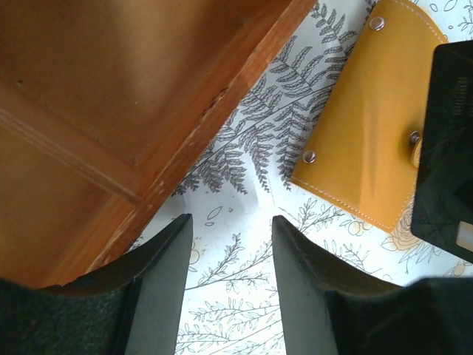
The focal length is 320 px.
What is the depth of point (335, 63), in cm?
16.3
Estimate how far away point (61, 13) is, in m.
0.12
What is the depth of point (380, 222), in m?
0.18
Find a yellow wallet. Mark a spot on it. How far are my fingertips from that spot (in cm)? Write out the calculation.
Where the fingertips would meet: pixel (232, 221), depth ≈ 14.9 cm
Yellow wallet: pixel (356, 166), depth ≈ 16.3 cm
Forward = object depth − fingertip depth = 16.3 − 14.9 = 1.4 cm
Right of the fingertips ≈ 6.4 cm
Down from the fingertips ≈ -2.6 cm
Distance = √(forward² + right² + down²) = √(1.4² + 6.4² + (-2.6)²) = 7.0 cm
